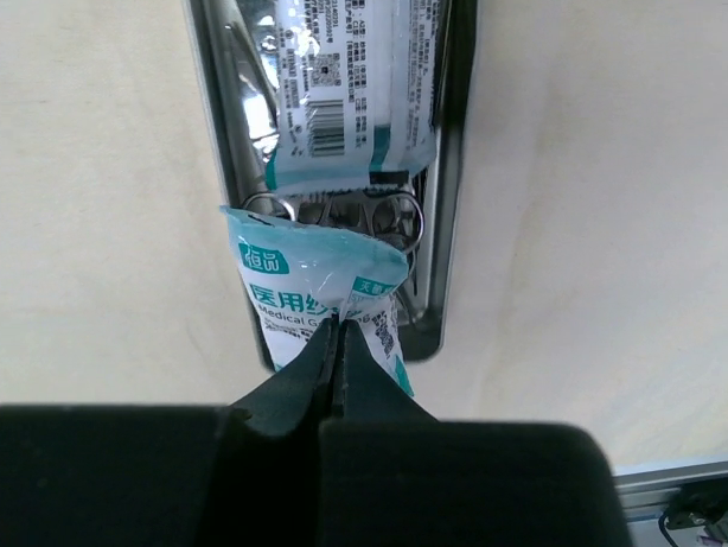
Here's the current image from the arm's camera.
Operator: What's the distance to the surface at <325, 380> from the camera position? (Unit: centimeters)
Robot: about 9.3 centimeters
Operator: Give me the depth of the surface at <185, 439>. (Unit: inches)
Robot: about 1.3 inches
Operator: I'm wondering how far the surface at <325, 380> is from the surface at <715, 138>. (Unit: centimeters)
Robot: about 21.9 centimeters
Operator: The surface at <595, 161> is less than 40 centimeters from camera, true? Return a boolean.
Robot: true
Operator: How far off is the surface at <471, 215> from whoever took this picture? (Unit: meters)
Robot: about 0.217 meters
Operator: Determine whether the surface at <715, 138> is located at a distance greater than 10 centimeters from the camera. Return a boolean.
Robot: true
